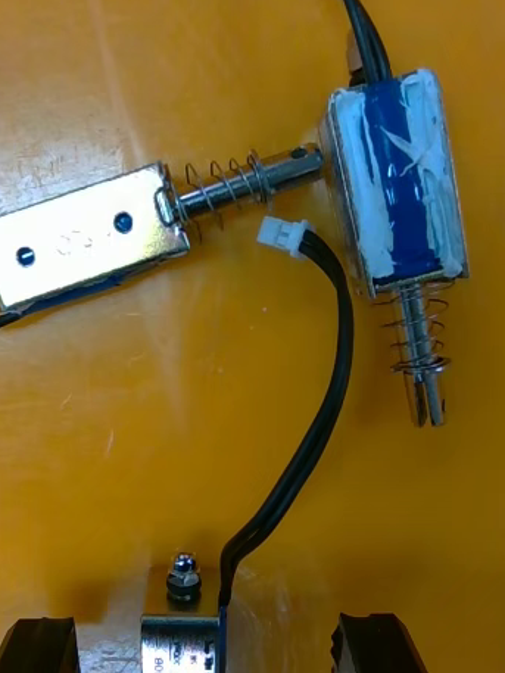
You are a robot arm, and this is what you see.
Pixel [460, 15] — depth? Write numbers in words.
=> nine centimetres
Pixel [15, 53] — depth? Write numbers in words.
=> nine centimetres
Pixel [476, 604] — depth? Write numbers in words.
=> eleven centimetres
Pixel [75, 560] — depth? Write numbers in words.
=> eleven centimetres
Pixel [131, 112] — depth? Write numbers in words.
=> nine centimetres
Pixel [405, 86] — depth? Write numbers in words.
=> eight centimetres
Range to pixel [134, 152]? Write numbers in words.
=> nine centimetres
